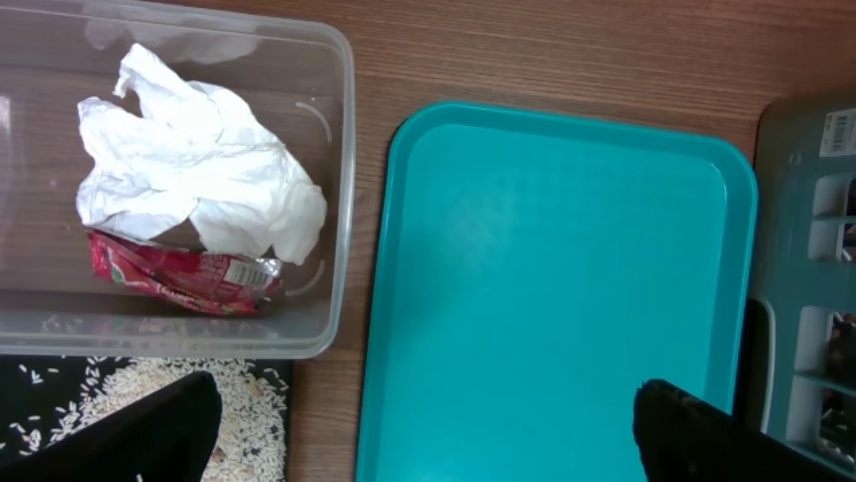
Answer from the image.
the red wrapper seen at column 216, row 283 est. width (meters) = 0.04
